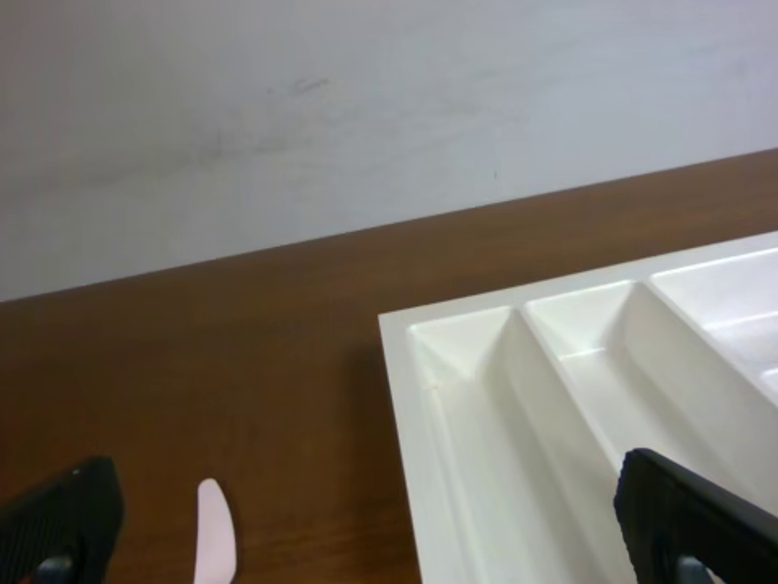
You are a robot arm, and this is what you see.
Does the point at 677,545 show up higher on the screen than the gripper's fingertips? no
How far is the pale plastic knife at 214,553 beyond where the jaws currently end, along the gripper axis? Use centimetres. 12.0cm
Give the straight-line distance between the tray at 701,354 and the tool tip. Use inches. 10.2in
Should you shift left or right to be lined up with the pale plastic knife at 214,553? left
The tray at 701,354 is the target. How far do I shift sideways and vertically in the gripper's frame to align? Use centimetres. 17.8cm to the right / 8.2cm down
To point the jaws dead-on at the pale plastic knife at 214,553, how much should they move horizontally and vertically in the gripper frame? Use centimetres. 8.5cm to the left / 17.7cm down
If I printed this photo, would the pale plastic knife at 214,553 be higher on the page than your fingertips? no
